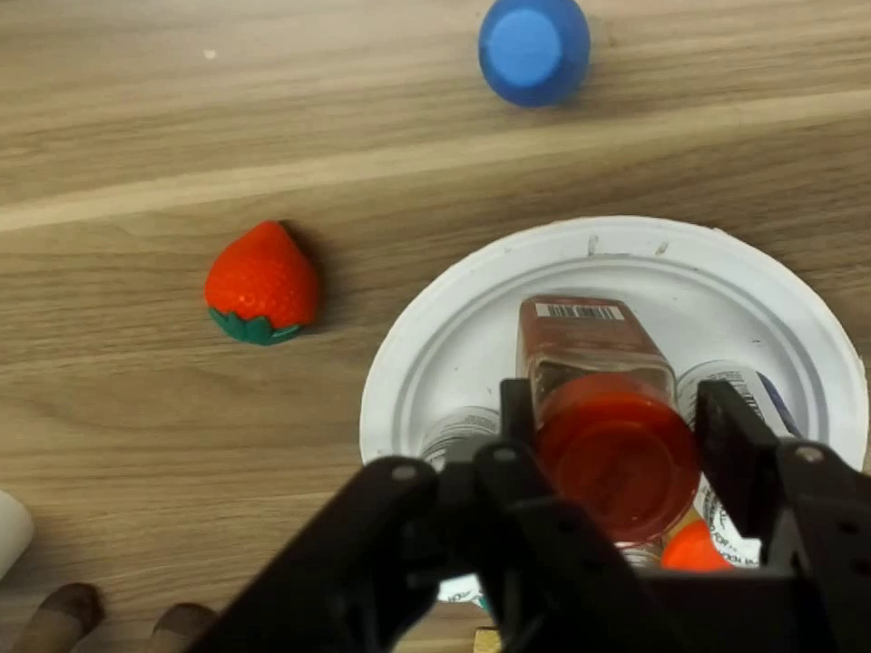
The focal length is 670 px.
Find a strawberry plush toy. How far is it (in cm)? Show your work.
Pixel: (262, 281)
Edge pixels: (216, 323), (309, 257)
Size in the image = sqrt((309 - 216)^2 + (323 - 257)^2) = 114 px
Real size ≈ 4.4 cm
Depth = focal length * real size / size in the image = 670 * 4.4 / 114 = 25.9 cm
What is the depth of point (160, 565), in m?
0.371
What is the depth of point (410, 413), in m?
0.299
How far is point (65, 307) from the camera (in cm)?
30.7
